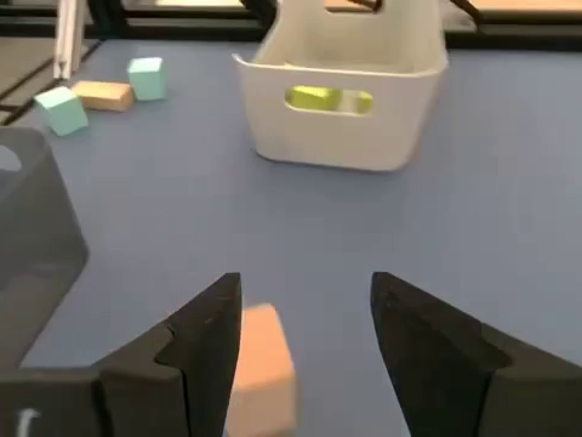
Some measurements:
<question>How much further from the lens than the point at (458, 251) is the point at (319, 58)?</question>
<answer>17.1 cm more distance.</answer>
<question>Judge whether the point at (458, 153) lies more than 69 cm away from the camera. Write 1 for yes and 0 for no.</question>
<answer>0</answer>
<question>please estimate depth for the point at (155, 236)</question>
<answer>The point at (155, 236) sits about 25.6 cm away.</answer>
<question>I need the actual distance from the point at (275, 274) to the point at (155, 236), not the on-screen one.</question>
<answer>About 8.6 cm.</answer>
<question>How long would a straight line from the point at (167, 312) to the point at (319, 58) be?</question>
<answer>Best guess: 31.4 cm.</answer>
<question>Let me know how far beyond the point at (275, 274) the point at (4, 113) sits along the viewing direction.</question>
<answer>Roughly 13.1 cm farther from the camera.</answer>
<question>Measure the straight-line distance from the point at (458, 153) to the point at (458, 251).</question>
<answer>I'd say 10.4 cm.</answer>
